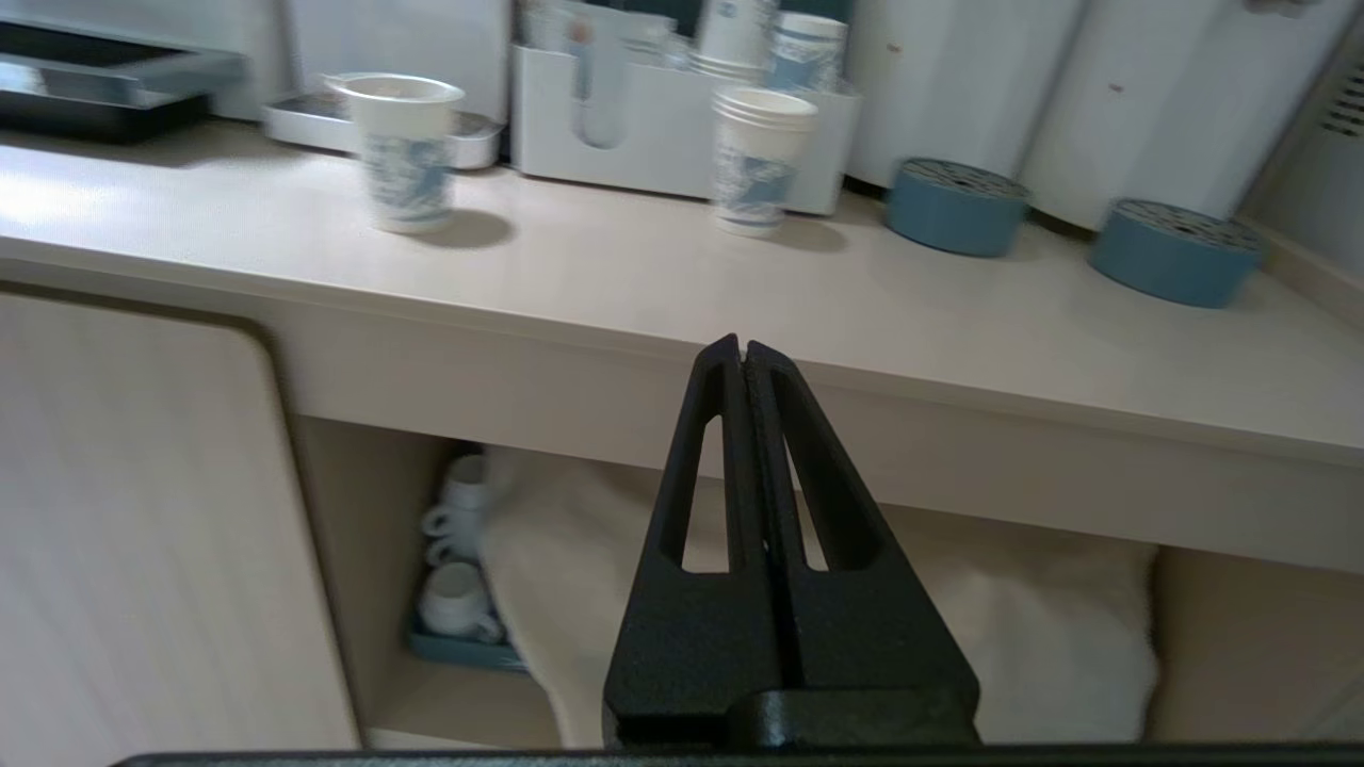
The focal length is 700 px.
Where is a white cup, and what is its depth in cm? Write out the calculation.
Location: (456, 603)
Edge pixels: (438, 566), (467, 637)
Apparent span = √((467 - 438)² + (637 - 566)²) = 77 px
Actual span ≈ 8.1 cm
Distance from the camera = focal length · actual span / apparent span = 700 · 8.1 / 77 = 73.6 cm
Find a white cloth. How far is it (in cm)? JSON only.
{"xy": [1039, 592], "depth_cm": 67.2}
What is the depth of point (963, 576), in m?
0.664
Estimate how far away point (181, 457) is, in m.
0.470
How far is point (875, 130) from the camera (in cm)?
66.5
